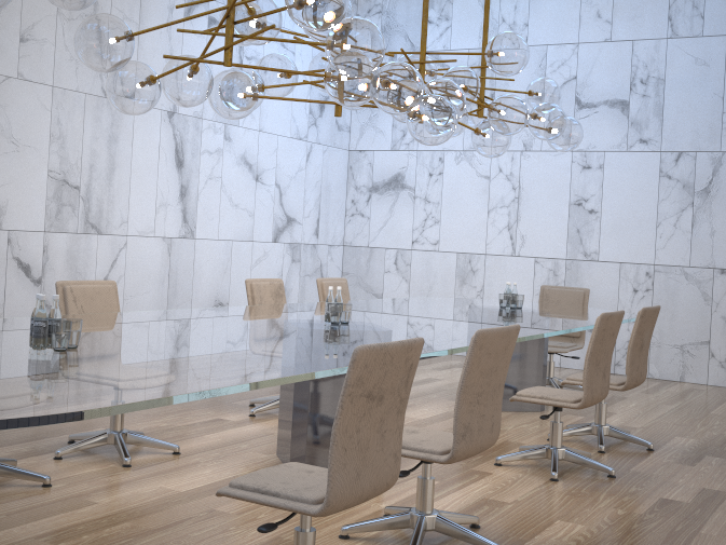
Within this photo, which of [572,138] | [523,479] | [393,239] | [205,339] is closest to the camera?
[205,339]

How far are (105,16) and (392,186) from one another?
7.85 m

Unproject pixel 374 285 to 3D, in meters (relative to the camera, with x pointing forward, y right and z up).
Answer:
(12.30, 0.15, -0.16)

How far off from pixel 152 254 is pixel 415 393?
9.64ft

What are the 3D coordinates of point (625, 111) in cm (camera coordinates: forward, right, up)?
(1071, 295, 181)

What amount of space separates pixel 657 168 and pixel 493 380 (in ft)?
23.1

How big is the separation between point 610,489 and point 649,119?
613 cm

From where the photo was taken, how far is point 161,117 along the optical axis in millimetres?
9343

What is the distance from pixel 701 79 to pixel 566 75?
1510 millimetres

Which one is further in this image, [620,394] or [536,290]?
[536,290]

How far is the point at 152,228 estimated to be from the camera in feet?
30.7

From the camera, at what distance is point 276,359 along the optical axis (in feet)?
12.7

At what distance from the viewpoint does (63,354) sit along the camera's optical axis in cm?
365

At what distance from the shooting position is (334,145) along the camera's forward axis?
12.2 metres

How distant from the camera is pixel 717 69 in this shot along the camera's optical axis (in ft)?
33.5

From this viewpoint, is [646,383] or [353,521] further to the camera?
[646,383]

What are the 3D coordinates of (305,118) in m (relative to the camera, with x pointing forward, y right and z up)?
(11.56, -0.69, 1.87)

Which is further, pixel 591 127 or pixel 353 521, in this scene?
pixel 591 127

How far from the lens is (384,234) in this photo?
40.1 ft

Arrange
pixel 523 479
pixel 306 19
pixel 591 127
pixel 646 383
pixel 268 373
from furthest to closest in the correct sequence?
pixel 591 127 → pixel 646 383 → pixel 523 479 → pixel 306 19 → pixel 268 373

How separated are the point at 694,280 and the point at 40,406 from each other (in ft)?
29.3

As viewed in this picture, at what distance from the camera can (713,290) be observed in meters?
10.2

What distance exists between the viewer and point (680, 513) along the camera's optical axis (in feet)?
16.7
